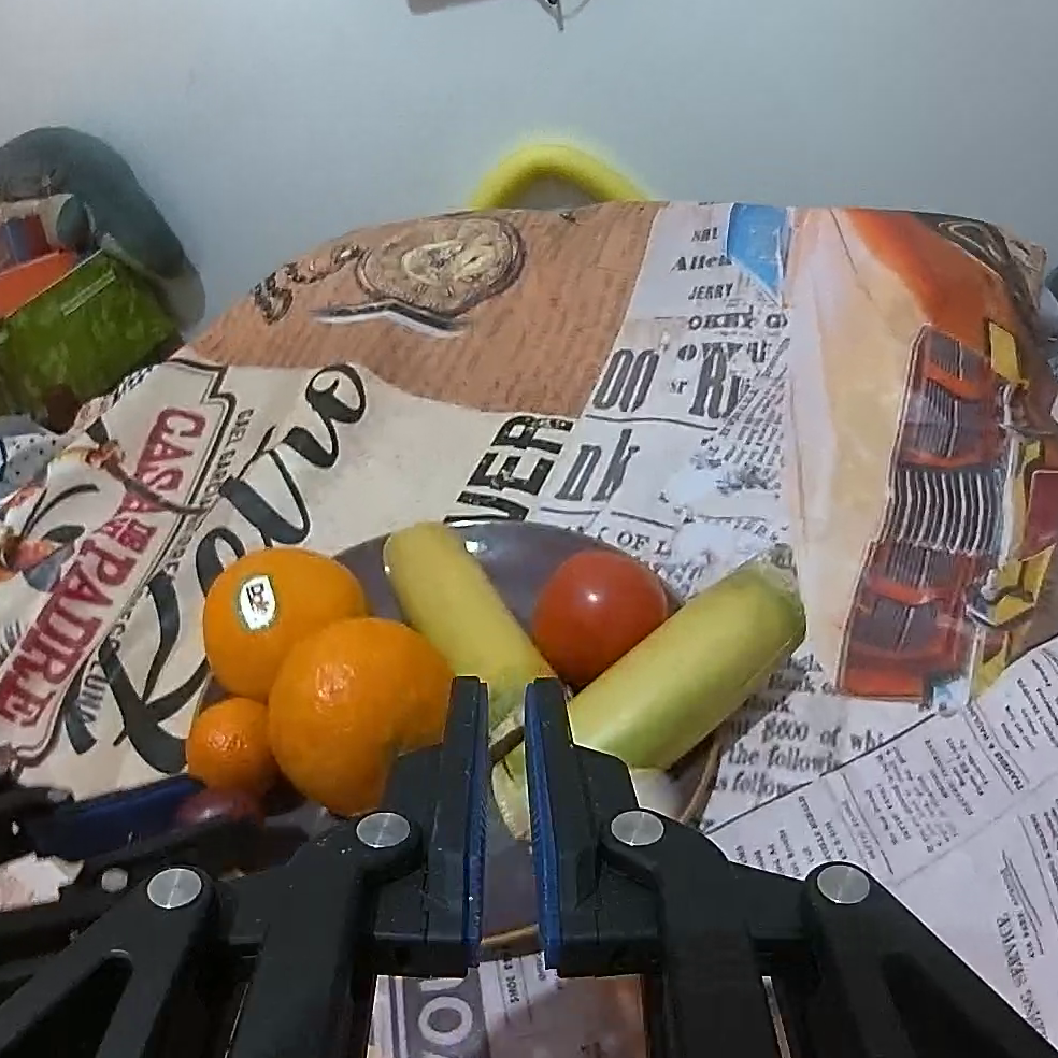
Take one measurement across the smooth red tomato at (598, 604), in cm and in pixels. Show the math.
Physical size ~ 4.6 cm
Edges: (541, 652), (645, 566)
Size in the image = sqrt((645 - 541)**2 + (652 - 566)**2) = 135 px
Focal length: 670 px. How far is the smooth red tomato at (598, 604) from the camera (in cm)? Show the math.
Depth = focal length * physical size / size in the image = 670 * 4.6 / 135 = 22.8 cm
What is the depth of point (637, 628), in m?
0.215
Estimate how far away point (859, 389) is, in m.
0.299
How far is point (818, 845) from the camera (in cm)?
17.2
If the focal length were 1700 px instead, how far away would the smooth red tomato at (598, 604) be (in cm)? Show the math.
Depth = focal length * physical size / size in the image = 1700 * 4.6 / 135 = 57.9 cm
